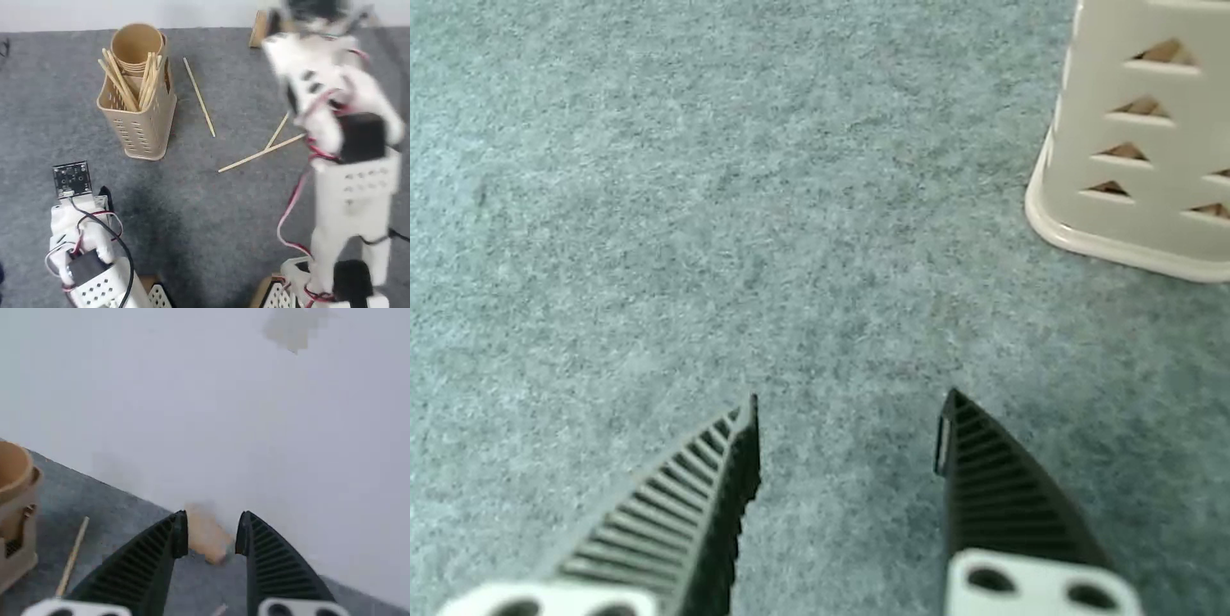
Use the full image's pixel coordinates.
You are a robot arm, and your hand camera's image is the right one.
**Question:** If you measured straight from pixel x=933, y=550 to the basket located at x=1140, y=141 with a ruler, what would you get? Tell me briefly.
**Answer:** My estimate is 0.103 meters.

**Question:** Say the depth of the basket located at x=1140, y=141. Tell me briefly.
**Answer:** Its depth is about 0.121 meters.

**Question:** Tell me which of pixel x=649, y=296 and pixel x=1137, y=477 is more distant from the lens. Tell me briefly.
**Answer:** That would be pixel x=649, y=296.

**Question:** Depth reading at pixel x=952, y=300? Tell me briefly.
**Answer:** Maybe 0.163 meters.

